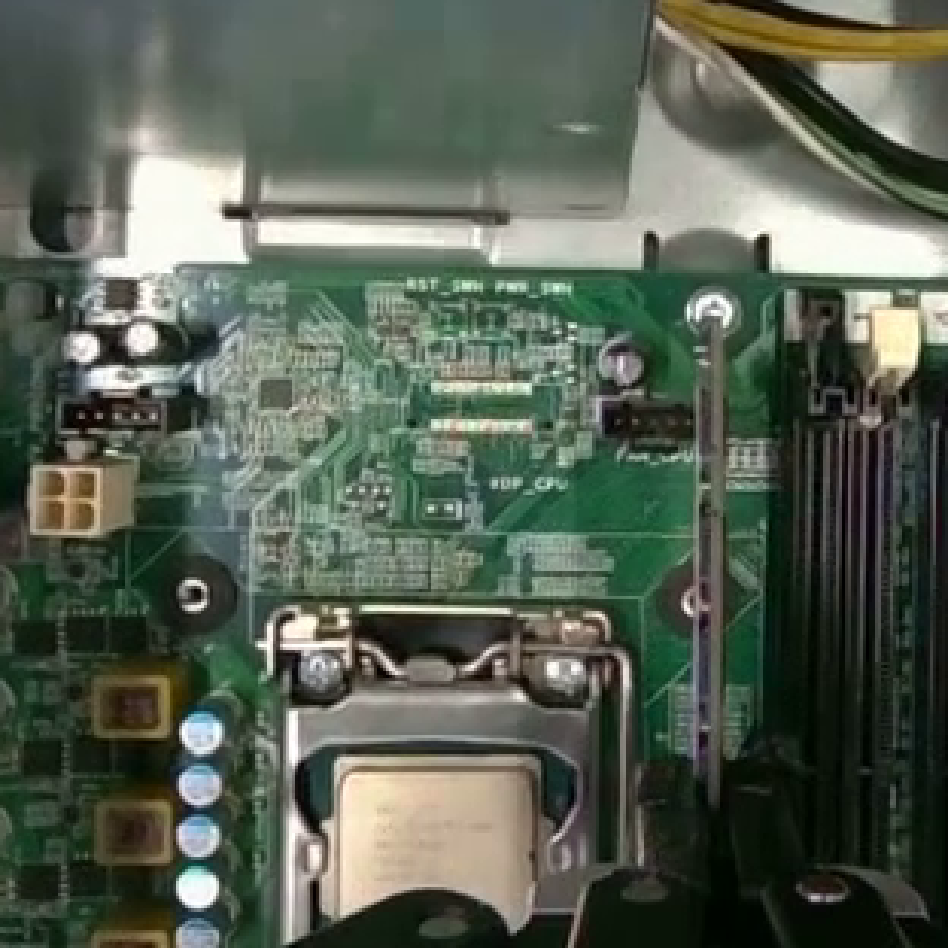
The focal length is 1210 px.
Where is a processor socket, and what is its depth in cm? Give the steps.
Location: (426, 827)
Opposite edges: (283, 774), (634, 752)
Span in pixels = sqrt((634 - 283)^2 + (774 - 752)^2) = 352 px
Real span ≈ 5.1 cm
Depth = focal length * real span / span in pixels = 1210 * 5.1 / 352 = 17.5 cm
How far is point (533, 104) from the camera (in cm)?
10.5
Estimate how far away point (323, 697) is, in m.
0.18
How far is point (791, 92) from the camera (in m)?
0.17
